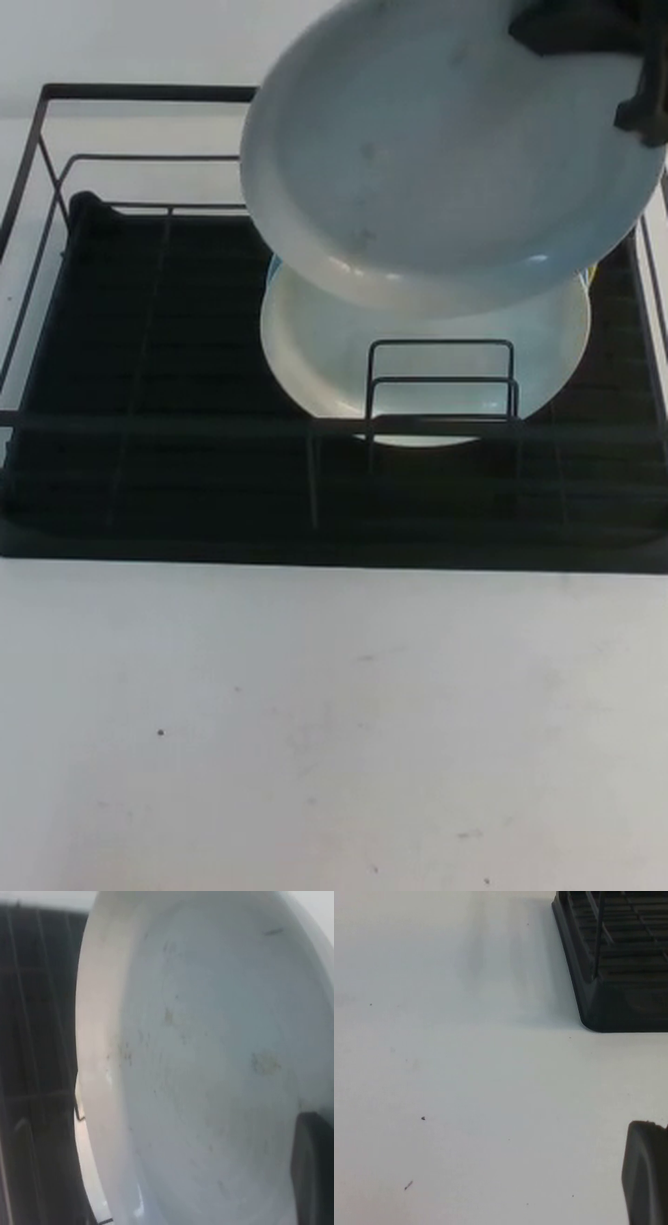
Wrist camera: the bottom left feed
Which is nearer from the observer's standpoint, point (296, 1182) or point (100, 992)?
point (296, 1182)

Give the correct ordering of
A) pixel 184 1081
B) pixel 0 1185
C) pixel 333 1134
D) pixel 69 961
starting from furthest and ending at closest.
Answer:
pixel 69 961 → pixel 0 1185 → pixel 184 1081 → pixel 333 1134

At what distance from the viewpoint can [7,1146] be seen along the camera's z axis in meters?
0.343

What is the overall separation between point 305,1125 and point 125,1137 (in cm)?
14.2

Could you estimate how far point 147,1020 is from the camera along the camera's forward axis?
0.675 ft

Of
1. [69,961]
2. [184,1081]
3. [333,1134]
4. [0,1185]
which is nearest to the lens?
[333,1134]

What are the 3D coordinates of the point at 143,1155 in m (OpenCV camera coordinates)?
(-0.012, 0.052, 0.224)

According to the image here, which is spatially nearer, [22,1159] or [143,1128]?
[143,1128]

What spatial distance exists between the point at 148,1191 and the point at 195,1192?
3.6 centimetres

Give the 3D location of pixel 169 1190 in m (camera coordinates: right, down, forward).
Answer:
(0.002, 0.066, 0.210)

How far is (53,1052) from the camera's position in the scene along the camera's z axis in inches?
15.30

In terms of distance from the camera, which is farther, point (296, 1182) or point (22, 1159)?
point (22, 1159)

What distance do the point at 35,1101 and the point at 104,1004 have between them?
17.3cm

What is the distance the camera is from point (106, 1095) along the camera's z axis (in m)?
0.237

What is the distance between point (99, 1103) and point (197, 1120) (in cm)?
7.5

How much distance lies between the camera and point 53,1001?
408 millimetres

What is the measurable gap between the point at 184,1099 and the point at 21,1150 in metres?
0.208

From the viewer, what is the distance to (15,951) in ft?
1.340

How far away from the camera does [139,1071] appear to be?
0.218 m

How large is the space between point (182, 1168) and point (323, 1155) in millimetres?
119

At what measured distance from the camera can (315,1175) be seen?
81mm

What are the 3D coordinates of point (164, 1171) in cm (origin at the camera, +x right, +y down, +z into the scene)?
(-0.1, 5.7, 21.1)

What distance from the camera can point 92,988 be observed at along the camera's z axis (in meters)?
0.226
